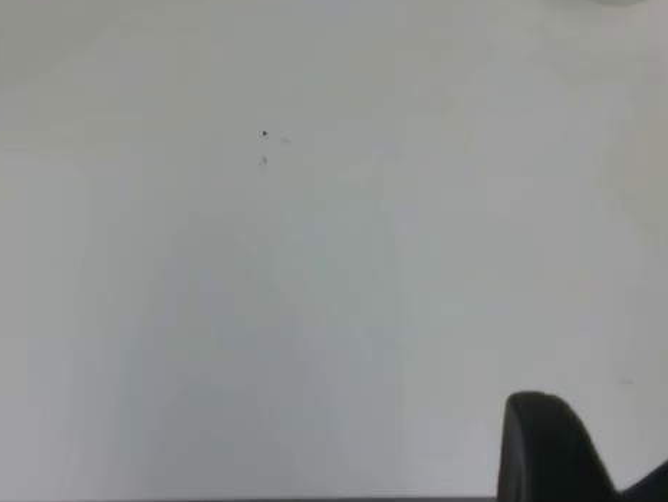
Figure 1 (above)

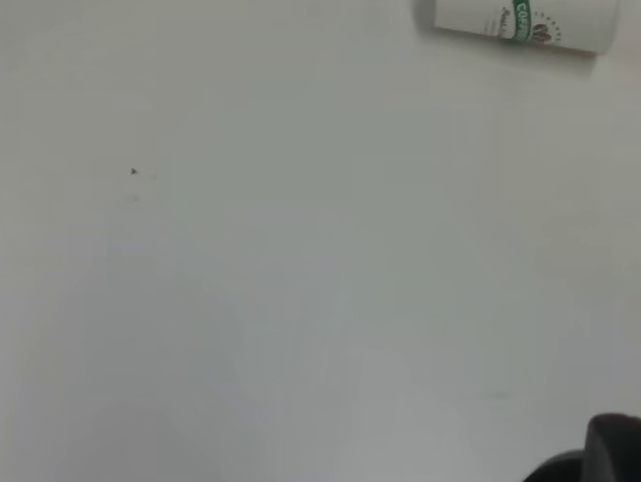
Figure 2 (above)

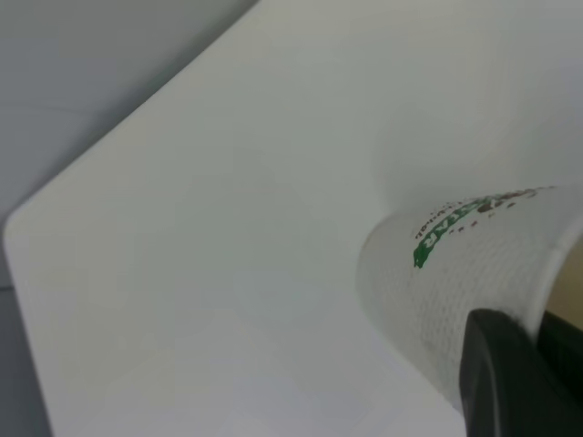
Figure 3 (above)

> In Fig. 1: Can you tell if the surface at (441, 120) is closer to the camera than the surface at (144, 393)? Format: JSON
{"value": false}
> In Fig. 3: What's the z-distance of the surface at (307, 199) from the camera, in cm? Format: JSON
{"value_cm": 38.6}
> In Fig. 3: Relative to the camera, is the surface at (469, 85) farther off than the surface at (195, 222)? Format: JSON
{"value": false}
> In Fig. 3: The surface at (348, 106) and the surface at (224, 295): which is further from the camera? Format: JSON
{"value": "surface at (224, 295)"}
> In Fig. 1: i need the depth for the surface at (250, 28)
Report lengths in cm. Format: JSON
{"value_cm": 61.8}
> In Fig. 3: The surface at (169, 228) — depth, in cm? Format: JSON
{"value_cm": 46.0}
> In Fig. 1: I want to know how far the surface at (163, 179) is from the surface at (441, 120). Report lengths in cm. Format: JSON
{"value_cm": 18.5}
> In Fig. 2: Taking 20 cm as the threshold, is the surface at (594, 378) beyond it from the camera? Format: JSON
{"value": true}
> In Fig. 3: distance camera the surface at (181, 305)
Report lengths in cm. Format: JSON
{"value_cm": 45.6}
